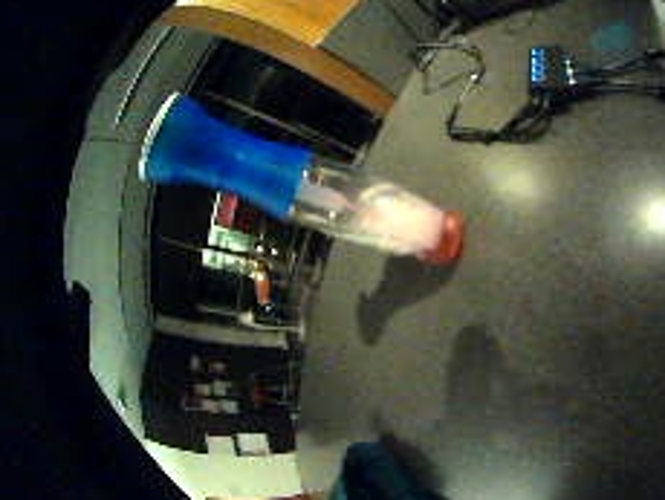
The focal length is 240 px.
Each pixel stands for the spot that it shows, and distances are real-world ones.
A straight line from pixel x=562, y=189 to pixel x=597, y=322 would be 0.108 meters long.
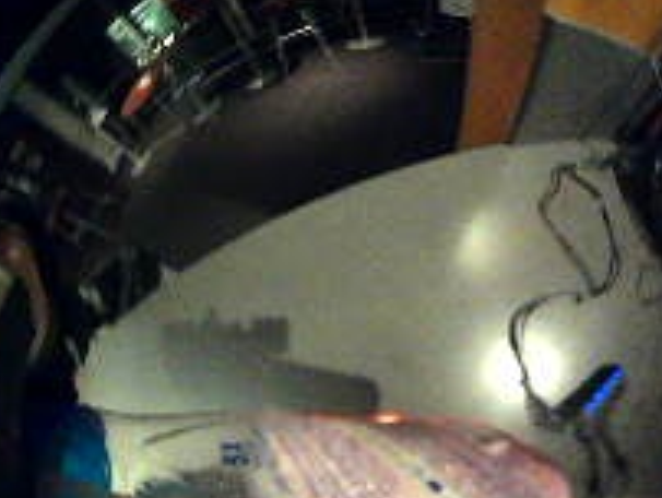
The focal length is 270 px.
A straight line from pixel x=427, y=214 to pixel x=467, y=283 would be 0.092 meters long.
